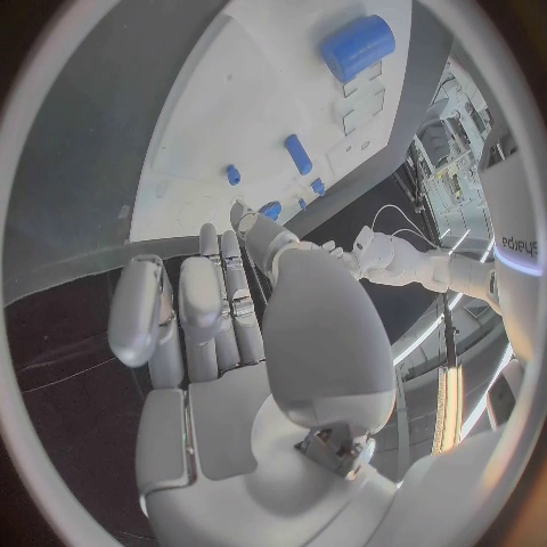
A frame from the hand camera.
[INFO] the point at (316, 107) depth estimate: 13.3 centimeters
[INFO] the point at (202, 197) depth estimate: 19.0 centimeters
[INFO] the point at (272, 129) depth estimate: 14.3 centimeters
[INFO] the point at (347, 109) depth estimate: 13.1 centimeters
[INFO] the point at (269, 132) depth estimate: 14.6 centimeters
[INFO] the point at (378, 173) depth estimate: 45.5 centimeters
